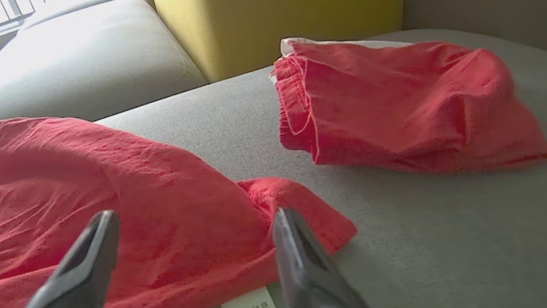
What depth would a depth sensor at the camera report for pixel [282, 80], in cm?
30.5
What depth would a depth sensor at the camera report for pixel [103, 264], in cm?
8.0
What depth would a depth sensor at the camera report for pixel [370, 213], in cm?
24.0
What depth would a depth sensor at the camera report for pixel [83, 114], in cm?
58.5
